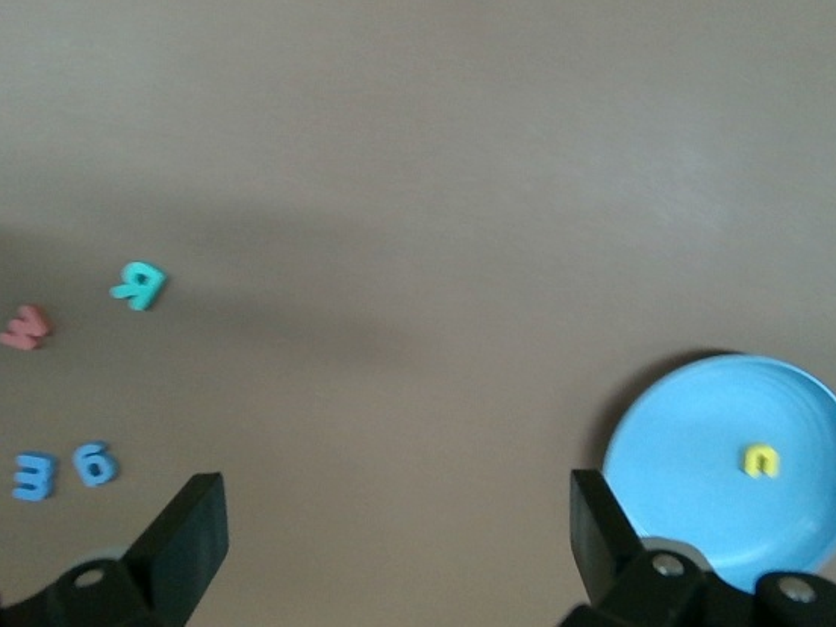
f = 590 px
Question: Could you say which is larger in real life, the blue letter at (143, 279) or the blue plate at (674, 474)?
Answer: blue plate

Question: Compared to the blue letter, does the blue plate at (674, 474) lie to the left or the right in this wrist-camera image?
Answer: right

Question: in the picture, is the blue plate at (674, 474) down or up relative to the blue letter?
Answer: down

